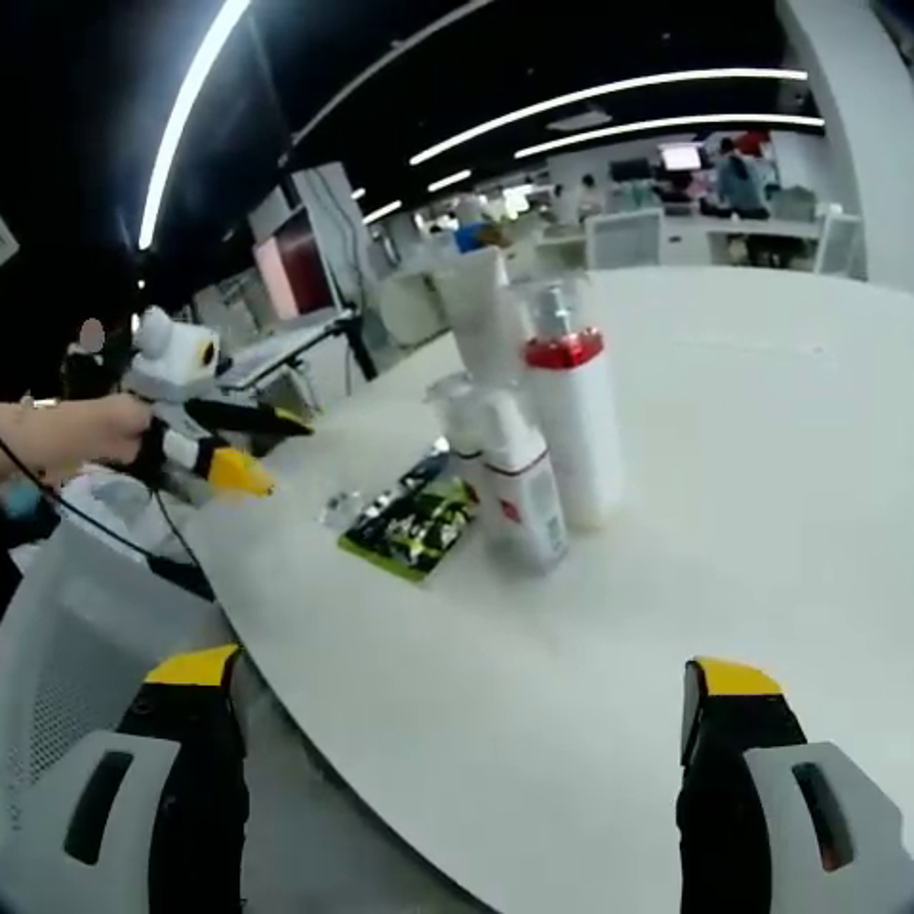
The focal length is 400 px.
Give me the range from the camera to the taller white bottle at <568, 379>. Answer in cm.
~19.9 cm.

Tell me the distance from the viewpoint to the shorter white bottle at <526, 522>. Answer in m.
~0.220 m.

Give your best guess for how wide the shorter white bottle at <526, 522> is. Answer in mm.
~38 mm.

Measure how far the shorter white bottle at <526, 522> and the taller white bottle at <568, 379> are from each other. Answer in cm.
~8.1 cm.

